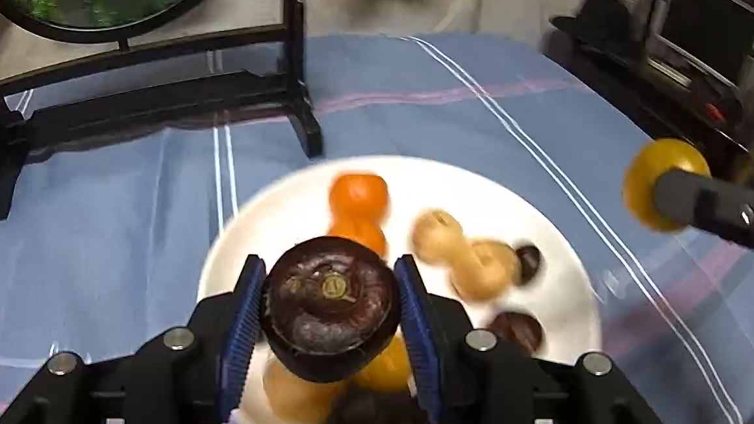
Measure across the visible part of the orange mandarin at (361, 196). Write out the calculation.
True span ≈ 4.3 cm
Edge pixels: (329, 192), (388, 201)
Apparent span = √((388 − 329)² + (201 − 192)²) = 60 px
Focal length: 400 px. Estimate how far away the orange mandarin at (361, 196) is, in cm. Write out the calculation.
Depth = focal length × true span ÷ apparent span = 400 × 4.3 ÷ 60 = 28.7 cm
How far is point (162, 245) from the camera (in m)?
0.285
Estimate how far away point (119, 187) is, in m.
0.339
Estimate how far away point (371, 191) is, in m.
0.285
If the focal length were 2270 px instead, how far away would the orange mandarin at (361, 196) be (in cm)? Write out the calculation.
Depth = focal length × true span ÷ apparent span = 2270 × 4.3 ÷ 60 = 162.7 cm
